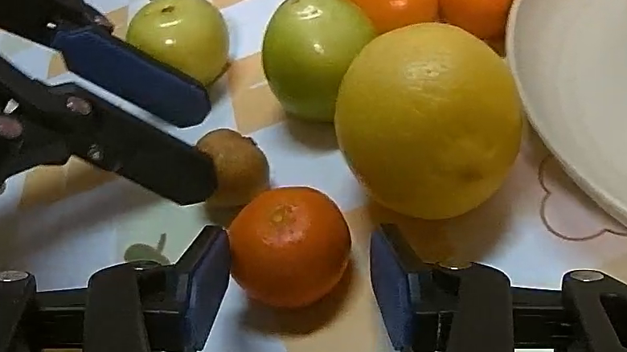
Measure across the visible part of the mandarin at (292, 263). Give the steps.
Real size ≈ 3.3 cm
Opposite edges: (284, 187), (298, 309)
Size in the image = √((298 − 284)² + (309 − 187)²) = 123 px
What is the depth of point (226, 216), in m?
0.208
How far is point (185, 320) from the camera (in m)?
0.099
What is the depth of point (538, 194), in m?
0.174
